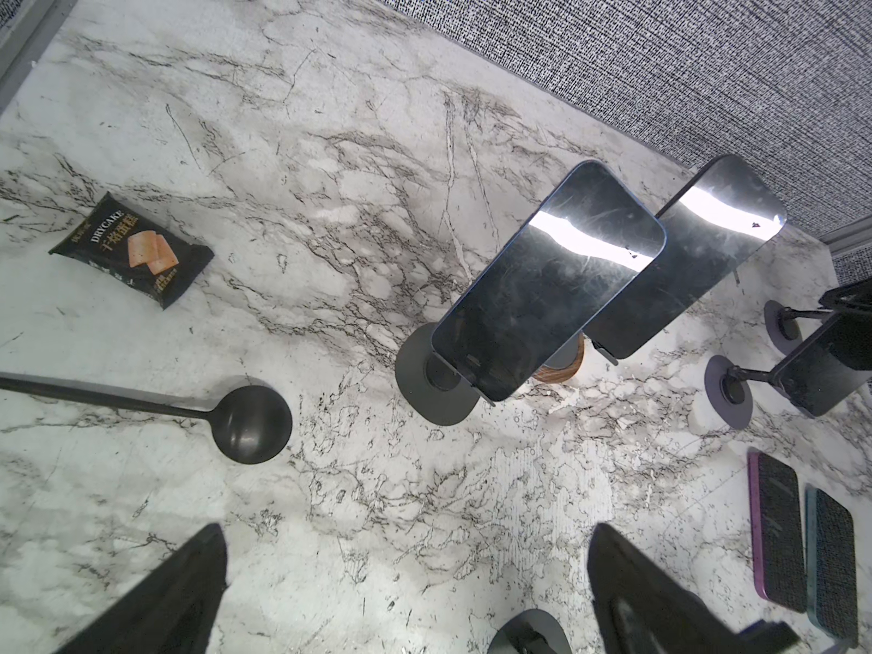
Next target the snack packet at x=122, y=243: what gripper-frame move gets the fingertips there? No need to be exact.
left 181 mm; up 29 mm; forward 176 mm
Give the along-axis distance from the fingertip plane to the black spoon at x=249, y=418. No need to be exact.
approx. 128 mm
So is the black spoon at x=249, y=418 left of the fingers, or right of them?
left
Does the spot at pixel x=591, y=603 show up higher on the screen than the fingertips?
no
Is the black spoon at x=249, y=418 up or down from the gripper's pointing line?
down
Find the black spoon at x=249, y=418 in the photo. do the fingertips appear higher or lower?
lower
